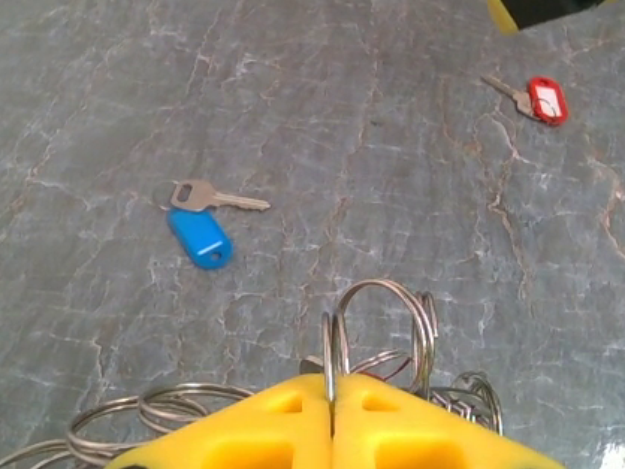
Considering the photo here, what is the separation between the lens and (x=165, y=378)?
0.274m

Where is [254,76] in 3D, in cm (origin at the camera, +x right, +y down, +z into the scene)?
(-3.9, -10.7, 39.2)

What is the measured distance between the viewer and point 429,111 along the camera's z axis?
15.10 inches

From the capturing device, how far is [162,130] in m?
0.360

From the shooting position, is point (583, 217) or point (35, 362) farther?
point (583, 217)

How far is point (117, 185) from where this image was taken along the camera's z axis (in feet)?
1.096

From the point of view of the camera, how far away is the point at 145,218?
0.322 meters

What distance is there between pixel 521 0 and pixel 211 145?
7.60 inches

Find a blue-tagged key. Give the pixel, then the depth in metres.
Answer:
[201,241], 0.309 metres

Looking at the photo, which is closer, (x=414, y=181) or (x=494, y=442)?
(x=494, y=442)

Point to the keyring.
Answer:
(377, 284)

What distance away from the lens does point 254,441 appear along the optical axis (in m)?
0.074

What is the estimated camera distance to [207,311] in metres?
0.294

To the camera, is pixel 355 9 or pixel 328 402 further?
pixel 355 9

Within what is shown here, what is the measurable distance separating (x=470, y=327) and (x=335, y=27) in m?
0.247

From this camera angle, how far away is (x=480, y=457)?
0.223 feet

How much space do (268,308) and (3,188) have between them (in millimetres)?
165

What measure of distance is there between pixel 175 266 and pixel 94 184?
7.4 cm

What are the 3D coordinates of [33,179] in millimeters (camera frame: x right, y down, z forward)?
(-157, -31, 332)
